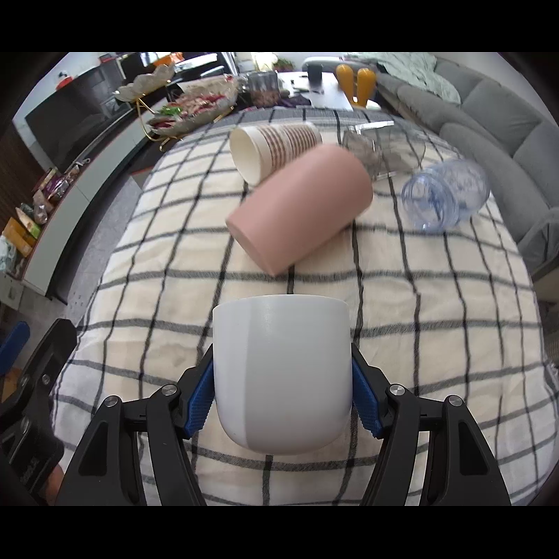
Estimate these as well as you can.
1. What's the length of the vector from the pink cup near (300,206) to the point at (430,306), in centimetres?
13.6 centimetres
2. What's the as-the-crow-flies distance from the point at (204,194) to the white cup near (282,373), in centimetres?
23.2 centimetres
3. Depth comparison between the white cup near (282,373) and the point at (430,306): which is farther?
The point at (430,306)
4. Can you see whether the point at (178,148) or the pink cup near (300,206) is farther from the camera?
The point at (178,148)
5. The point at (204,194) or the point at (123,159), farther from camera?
The point at (123,159)
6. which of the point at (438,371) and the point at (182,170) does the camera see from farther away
The point at (182,170)
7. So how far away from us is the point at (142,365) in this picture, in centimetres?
15.7 centimetres
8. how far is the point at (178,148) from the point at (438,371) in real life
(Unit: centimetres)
48.3 centimetres
